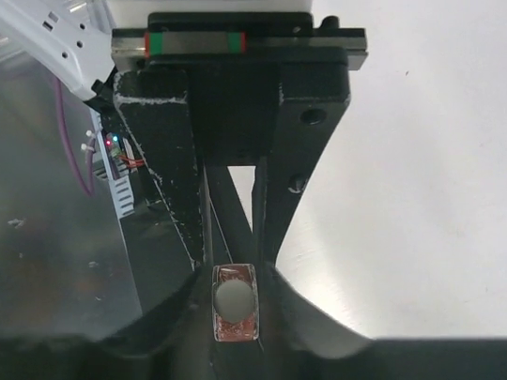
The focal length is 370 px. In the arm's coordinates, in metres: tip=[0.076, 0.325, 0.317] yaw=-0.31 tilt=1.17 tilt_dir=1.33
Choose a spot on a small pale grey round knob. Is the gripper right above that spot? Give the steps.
Small pale grey round knob: at (240, 299)
Where the gripper would land: (241, 276)
Error right in the image ≈ 0.001 m
Error up in the image ≈ -0.011 m
Image right, in the arm's axes = (cos(yaw), sin(yaw)) = (cos(-0.31), sin(-0.31)) = (0.952, -0.305)
Image up, in the arm's axes = (-sin(yaw), cos(yaw)) = (0.305, 0.952)
Move = error right × image right + error up × image up = 0.001 × (0.952, -0.305) + (-0.011) × (0.305, 0.952) = (-0.002, -0.011) m
Goal = tip + move = (0.076, 0.325) + (-0.002, -0.011) = (0.074, 0.314) m
Distance to move = √((-0.002)² + (-0.011)²) = 0.011 m
Lined up (within 0.02 m)? 0.011 < 0.02, so yes
